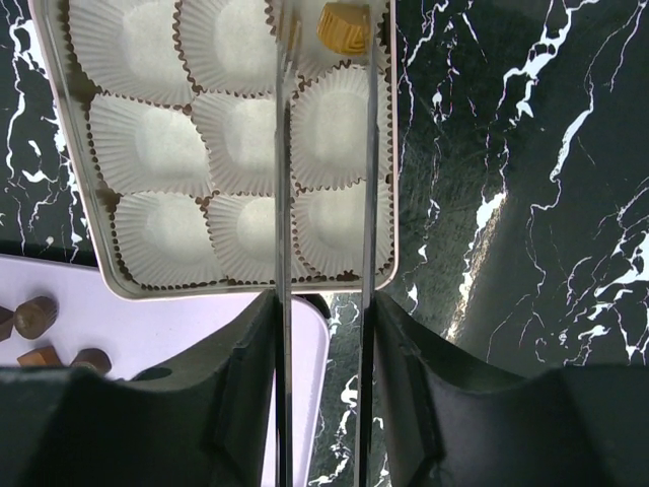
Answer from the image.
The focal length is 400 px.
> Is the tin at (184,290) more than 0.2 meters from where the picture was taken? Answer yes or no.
yes
